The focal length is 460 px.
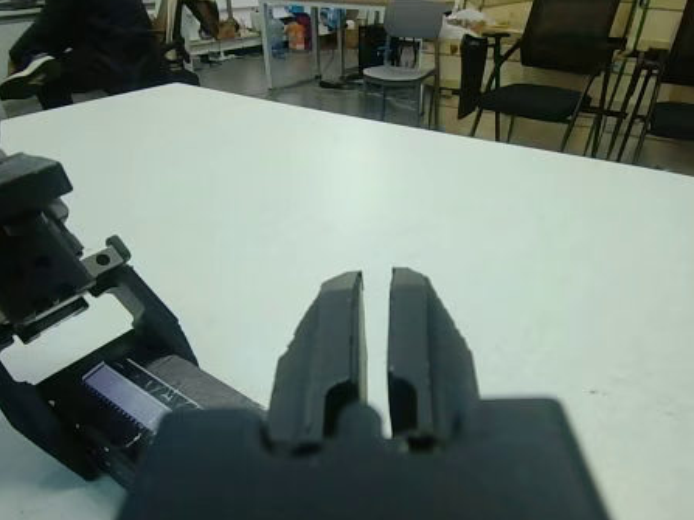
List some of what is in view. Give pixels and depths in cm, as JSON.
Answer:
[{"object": "seated person", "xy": [87, 10], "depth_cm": 211.7}]

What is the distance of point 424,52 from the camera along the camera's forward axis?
9.982ft

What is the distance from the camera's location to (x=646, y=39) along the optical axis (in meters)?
2.477

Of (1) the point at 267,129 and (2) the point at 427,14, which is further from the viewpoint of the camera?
(2) the point at 427,14

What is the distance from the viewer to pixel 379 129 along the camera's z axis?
2.246 feet

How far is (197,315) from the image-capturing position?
31.5 cm

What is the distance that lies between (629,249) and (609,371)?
0.550 ft

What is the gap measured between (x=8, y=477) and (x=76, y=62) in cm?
247.8

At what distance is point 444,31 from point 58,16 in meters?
1.992

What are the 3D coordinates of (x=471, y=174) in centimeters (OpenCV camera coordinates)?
(14.3, -9.8, 53.1)

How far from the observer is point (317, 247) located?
1.290 ft

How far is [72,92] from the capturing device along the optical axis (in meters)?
2.286

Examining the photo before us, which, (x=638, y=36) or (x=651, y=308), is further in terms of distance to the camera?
(x=638, y=36)

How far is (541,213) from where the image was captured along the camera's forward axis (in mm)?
444

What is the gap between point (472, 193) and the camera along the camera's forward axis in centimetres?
48.5

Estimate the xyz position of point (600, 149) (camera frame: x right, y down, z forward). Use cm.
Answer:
(144.5, -62.9, 261.1)

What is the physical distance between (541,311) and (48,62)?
2570 mm

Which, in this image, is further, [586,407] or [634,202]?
[634,202]
